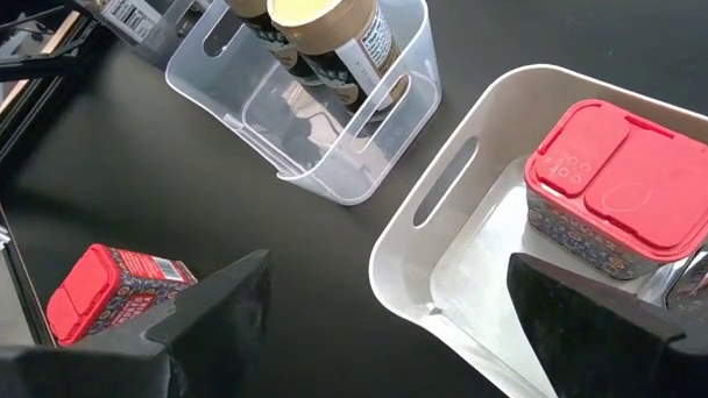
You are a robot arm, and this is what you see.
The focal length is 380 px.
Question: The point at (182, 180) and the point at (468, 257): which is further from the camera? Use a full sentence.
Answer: When the point at (182, 180) and the point at (468, 257) are compared by camera distance, the farther is the point at (182, 180).

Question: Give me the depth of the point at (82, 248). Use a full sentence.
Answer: The depth of the point at (82, 248) is 428 millimetres.

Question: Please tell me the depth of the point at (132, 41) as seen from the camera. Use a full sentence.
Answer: Relative to the camera, the point at (132, 41) sits at a depth of 441 millimetres.

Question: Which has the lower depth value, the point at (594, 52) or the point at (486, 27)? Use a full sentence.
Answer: Between the point at (594, 52) and the point at (486, 27), the one more in the foreground is the point at (594, 52).

